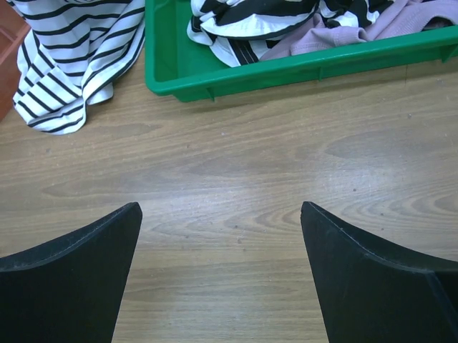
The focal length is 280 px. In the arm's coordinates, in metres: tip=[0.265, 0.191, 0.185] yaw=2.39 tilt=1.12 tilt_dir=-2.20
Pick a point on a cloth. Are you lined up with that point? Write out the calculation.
Cloth: pixel (81, 44)
Going straight down, the gripper lands at: (264, 225)
Gap right in the picture ≈ -0.215 m
Gap up in the picture ≈ 0.229 m
Picture right, in the arm's axes = (cos(yaw), sin(yaw)) = (cos(2.39), sin(2.39)) = (-0.731, 0.683)
Picture up, in the arm's axes = (-sin(yaw), cos(yaw)) = (-0.683, -0.731)
Move = gap right * picture right + gap up * picture up = -0.215 * (-0.731, 0.683) + 0.229 * (-0.683, -0.731) = (0.001, -0.314) m
Goal = tip + move = (0.265, 0.191) + (0.001, -0.314) = (0.266, -0.123) m
Length of the move = sqrt(0.001^2 + (-0.314)^2) = 0.314 m
Lined up (within 0.02 m)? 0.314 >= 0.02, so no
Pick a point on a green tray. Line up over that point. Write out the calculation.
Green tray: pixel (182, 68)
Going straight down, the gripper lands at: (264, 225)
Gap right in the picture ≈ -0.099 m
Gap up in the picture ≈ 0.206 m
Picture right, in the arm's axes = (cos(yaw), sin(yaw)) = (cos(2.39), sin(2.39)) = (-0.731, 0.683)
Picture up, in the arm's axes = (-sin(yaw), cos(yaw)) = (-0.683, -0.731)
Move = gap right * picture right + gap up * picture up = -0.099 * (-0.731, 0.683) + 0.206 * (-0.683, -0.731) = (-0.068, -0.218) m
Goal = tip + move = (0.265, 0.191) + (-0.068, -0.218) = (0.197, -0.027) m
Length of the move = sqrt((-0.068)^2 + (-0.218)^2) = 0.228 m
Already lined up (within 0.02 m)? 0.228 >= 0.02, so no
